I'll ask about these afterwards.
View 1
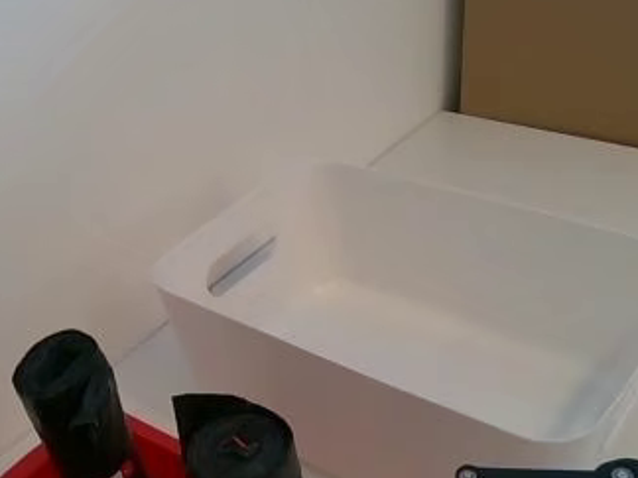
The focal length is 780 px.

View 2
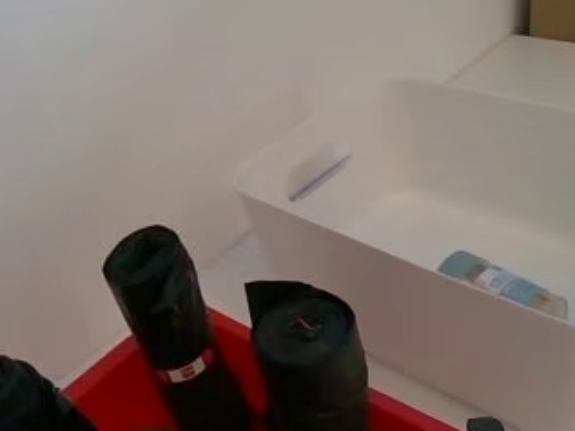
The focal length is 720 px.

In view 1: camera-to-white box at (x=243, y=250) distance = 59.4 cm.
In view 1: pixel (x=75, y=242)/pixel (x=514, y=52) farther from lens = Pixel (x=514, y=52).
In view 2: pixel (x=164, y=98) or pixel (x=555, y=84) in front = Pixel (x=164, y=98).
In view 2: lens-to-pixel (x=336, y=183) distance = 61.0 cm.
